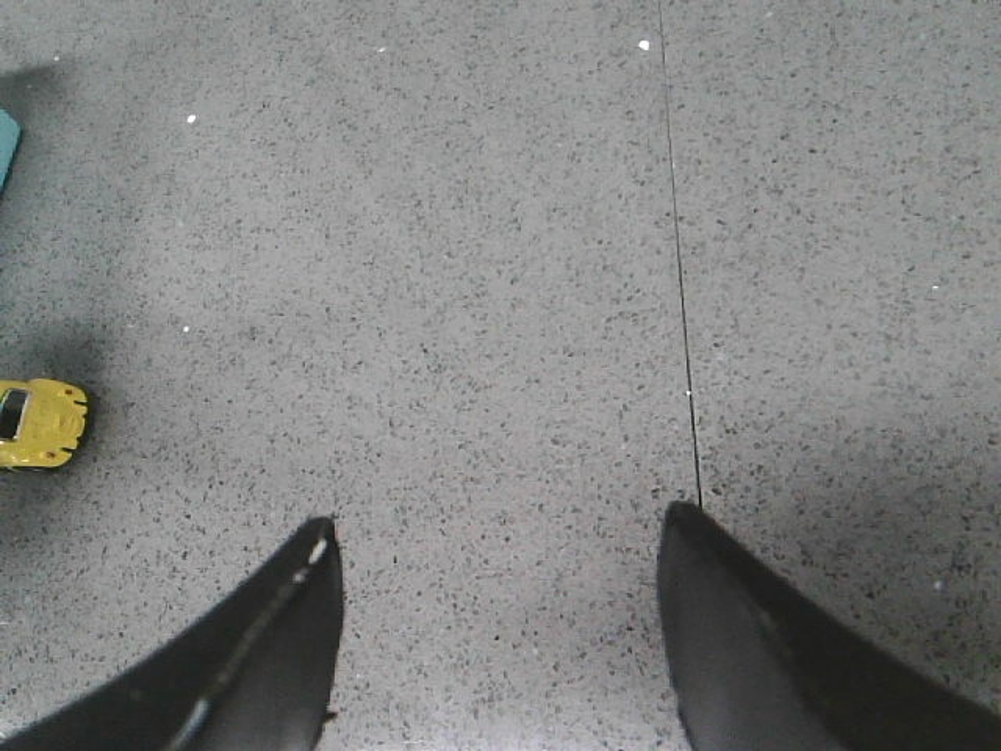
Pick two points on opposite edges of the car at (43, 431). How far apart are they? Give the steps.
Actual size: about 4.6 cm
Opposite edges: (43, 379), (43, 468)
Size in pixels = 468 - 379 = 89 px
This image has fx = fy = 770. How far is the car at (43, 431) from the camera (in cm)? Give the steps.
Distance from the camera = focal length * actual size / size in pixels = 770 * 4.6 / 89 = 39.8 cm
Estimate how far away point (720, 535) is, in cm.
10.2
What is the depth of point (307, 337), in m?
0.39
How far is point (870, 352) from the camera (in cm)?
30.2
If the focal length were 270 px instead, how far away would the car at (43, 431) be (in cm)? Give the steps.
Distance from the camera = focal length * actual size / size in pixels = 270 * 4.6 / 89 = 14.0 cm
